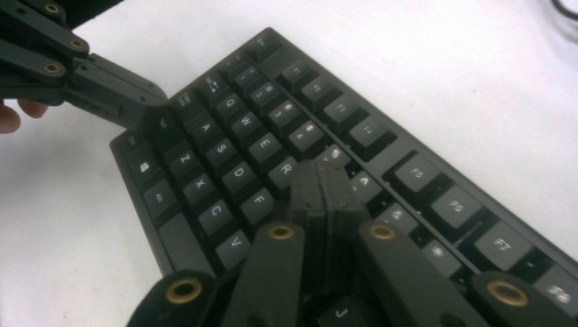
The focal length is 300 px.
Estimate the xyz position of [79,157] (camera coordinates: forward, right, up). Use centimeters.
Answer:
(20.1, -14.3, 0.4)

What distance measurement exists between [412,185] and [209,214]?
9.0cm

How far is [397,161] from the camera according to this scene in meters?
0.129

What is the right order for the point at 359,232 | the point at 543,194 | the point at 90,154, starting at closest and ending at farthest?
the point at 359,232 < the point at 543,194 < the point at 90,154

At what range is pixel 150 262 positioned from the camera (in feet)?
0.504

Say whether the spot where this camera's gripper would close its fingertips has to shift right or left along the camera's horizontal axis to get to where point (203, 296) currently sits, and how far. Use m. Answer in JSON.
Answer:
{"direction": "left", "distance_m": 0.024}

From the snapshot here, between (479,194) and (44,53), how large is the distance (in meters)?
0.203

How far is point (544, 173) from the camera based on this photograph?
0.131m

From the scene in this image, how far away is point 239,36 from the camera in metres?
0.227

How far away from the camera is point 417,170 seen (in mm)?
121

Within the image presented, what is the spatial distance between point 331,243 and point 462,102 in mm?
127

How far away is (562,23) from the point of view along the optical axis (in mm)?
167

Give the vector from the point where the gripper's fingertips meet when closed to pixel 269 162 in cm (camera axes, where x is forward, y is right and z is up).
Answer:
(3.1, -1.8, 0.7)

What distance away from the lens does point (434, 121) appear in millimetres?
156

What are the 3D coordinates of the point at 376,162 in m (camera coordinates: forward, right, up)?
(0.131, 0.039, 0.000)

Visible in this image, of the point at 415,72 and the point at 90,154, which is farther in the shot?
the point at 90,154

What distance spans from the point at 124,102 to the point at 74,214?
3.20 inches

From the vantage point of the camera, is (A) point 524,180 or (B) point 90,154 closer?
(A) point 524,180

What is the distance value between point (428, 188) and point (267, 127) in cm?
8.3

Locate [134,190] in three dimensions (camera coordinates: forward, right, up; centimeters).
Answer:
(16.0, -8.4, -1.4)

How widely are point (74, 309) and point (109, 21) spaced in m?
0.254

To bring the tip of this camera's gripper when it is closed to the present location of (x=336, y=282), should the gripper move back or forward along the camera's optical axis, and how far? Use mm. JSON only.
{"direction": "back", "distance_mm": 35}

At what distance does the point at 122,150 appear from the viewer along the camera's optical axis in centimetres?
17.6

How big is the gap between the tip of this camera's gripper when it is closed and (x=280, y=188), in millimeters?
26

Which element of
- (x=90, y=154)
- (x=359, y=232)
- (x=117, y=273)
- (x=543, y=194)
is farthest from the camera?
(x=90, y=154)

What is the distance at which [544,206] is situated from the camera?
0.125 m

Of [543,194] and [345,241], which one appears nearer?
[345,241]
